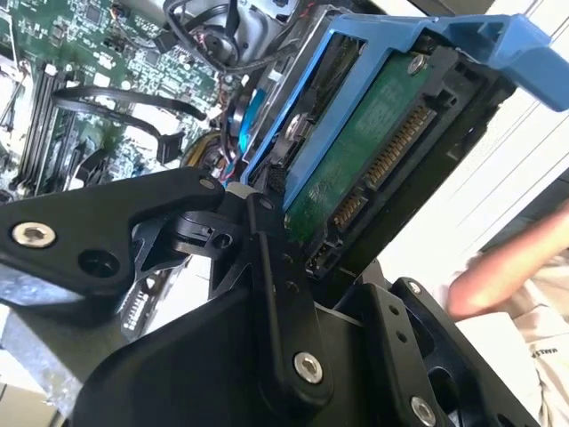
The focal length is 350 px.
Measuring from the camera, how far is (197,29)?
1.041 ft

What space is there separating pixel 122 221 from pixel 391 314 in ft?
0.227

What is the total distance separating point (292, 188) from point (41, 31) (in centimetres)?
33.3

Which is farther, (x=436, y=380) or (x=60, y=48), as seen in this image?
(x=60, y=48)

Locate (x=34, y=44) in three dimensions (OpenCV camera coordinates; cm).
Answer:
(-23.3, -15.8, 32.6)

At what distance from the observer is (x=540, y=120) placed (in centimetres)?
39.1

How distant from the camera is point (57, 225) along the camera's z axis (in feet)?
0.219

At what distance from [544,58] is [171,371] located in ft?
0.314

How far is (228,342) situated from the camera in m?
0.069

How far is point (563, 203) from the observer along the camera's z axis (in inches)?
23.36

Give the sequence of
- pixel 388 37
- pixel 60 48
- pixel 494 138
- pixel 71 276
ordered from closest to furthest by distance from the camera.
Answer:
pixel 71 276, pixel 388 37, pixel 60 48, pixel 494 138

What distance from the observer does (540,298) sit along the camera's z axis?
0.644m

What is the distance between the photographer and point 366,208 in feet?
0.331

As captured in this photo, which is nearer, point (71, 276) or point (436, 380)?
point (71, 276)

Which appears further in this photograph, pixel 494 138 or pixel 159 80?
pixel 494 138

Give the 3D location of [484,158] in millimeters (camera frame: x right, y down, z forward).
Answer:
(238, -64, 414)

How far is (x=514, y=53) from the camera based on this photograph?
75 millimetres

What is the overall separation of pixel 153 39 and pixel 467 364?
352mm

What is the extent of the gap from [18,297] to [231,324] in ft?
0.125

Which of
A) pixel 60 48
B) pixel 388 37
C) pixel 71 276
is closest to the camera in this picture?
pixel 71 276

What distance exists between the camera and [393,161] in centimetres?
9.4

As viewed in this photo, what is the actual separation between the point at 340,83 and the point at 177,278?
214 millimetres

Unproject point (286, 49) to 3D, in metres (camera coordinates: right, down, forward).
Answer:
(0.002, -0.110, 0.237)
